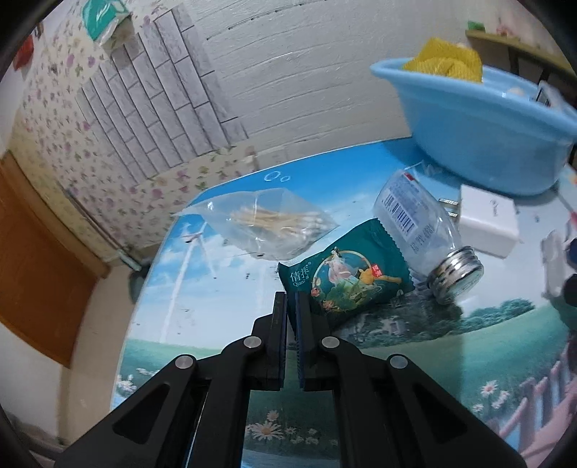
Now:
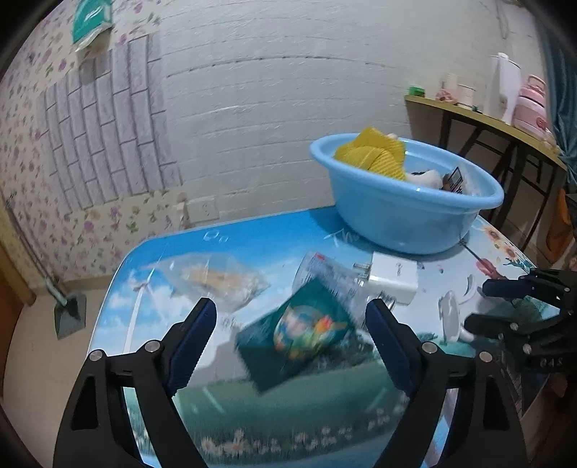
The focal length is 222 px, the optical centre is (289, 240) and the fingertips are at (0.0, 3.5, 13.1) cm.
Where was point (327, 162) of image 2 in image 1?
[396, 74]
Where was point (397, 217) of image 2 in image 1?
[484, 139]
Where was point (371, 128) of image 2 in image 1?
[435, 38]
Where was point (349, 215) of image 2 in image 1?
[429, 143]
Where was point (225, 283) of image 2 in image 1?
[279, 225]
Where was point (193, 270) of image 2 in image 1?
[239, 211]
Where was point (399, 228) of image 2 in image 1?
[488, 156]
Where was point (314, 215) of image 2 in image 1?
[388, 147]
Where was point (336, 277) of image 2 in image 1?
[417, 204]
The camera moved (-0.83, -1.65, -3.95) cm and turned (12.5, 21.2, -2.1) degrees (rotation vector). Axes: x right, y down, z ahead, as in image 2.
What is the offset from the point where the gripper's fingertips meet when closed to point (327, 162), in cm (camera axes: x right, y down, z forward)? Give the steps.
Same point in image 1: (396, 74)
Lens distortion: too large to triangulate
Estimated depth ≈ 19.2 cm
Right of the camera ≈ 3.5 cm
Down from the camera ≈ -7.1 cm
From the fingertips = (right, down, depth) − fingertips = (3.5, -7.1, 19.2) − (0.0, 3.5, 13.1) = (3.5, -10.6, 6.1) cm
Between the fingers? no
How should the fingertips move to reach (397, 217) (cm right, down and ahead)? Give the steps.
Same point in image 1: (484, 139)
Lens distortion: too large to triangulate
Estimated depth ≈ 18.3 cm
Right of the camera ≈ 9.8 cm
Down from the camera ≈ -2.1 cm
From the fingertips = (right, down, depth) − fingertips = (9.8, -2.1, 18.3) − (0.0, 3.5, 13.1) = (9.8, -5.6, 5.2) cm
Between the fingers? no
